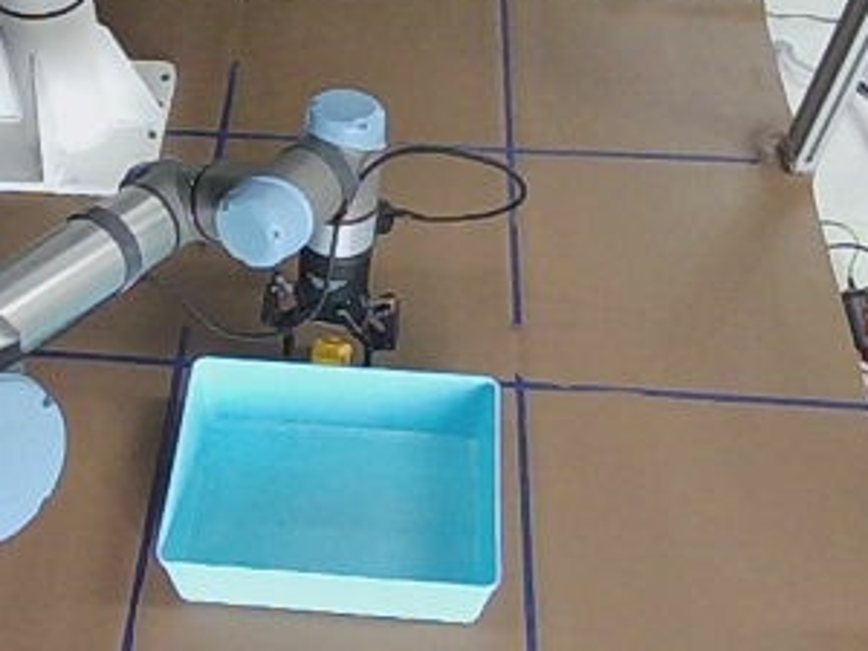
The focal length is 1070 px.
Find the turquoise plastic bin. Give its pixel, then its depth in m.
(348, 490), 1.149 m
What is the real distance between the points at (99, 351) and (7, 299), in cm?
40.6
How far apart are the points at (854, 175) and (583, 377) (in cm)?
67.2
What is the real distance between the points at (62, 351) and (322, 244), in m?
0.38
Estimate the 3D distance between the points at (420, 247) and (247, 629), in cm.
55.2
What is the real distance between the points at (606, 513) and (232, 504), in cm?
39.9
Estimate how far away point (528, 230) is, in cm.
138.0
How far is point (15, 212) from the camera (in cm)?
139.5
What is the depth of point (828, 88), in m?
1.33
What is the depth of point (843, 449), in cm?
118.6
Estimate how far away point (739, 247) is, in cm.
136.2
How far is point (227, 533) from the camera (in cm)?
112.0
